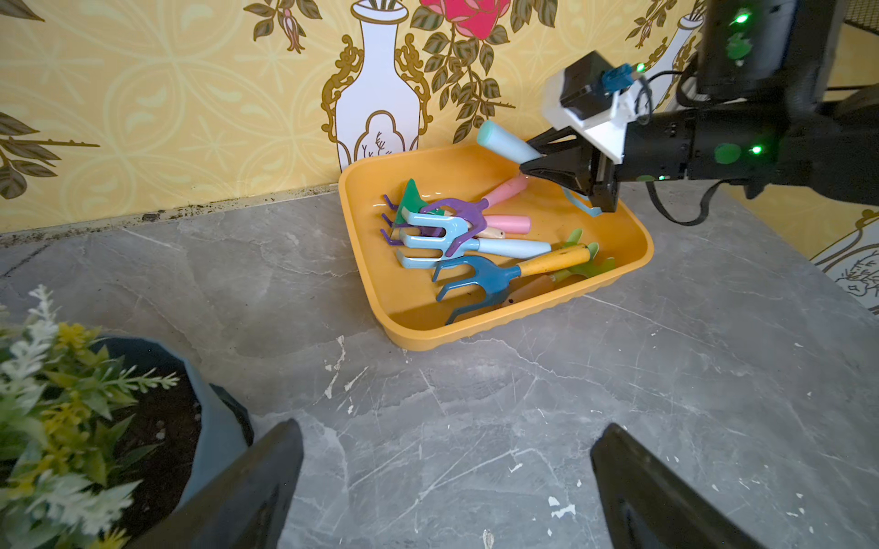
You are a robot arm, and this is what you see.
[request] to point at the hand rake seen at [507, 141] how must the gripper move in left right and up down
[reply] 0.065 meters right and 0.054 meters up
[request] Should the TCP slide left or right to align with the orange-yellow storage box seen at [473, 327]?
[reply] Right
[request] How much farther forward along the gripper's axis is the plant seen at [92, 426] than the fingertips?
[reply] 0.031 meters
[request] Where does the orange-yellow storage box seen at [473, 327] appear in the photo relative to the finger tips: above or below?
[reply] Above
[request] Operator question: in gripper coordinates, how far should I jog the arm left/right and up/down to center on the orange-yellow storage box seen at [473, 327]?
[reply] 0.030 meters right and 0.094 meters down
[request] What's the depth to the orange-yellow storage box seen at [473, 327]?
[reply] 0.294 meters
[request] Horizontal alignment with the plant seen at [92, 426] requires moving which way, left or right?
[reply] Left
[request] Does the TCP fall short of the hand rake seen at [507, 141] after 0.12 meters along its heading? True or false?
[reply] True
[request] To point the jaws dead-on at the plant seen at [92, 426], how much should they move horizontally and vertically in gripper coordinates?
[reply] 0.159 meters left and 0.036 meters down
